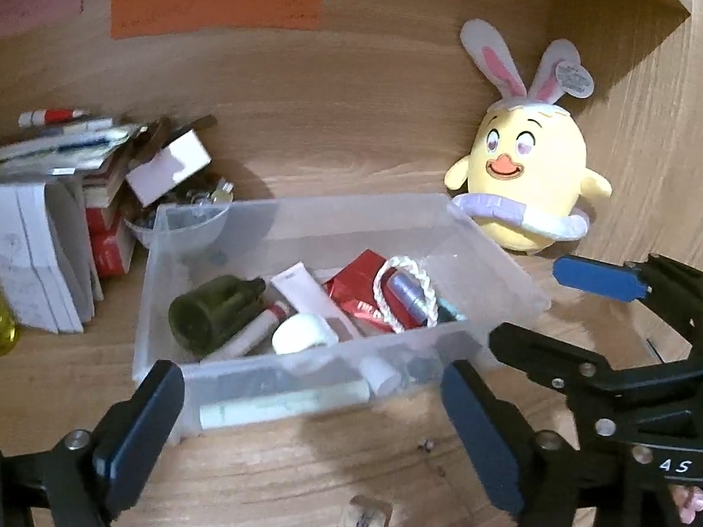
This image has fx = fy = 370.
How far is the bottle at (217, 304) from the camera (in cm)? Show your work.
Real size ≈ 3.9 cm
Endpoints: (206, 283), (233, 335)
Apparent size = √((233 - 206)² + (335 - 283)²) = 59 px
Depth = focal length · real size / apparent size = 370 · 3.9 / 59 = 24.5 cm
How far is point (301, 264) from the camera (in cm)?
33.0
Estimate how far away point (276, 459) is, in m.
0.198
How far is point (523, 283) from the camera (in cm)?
23.5
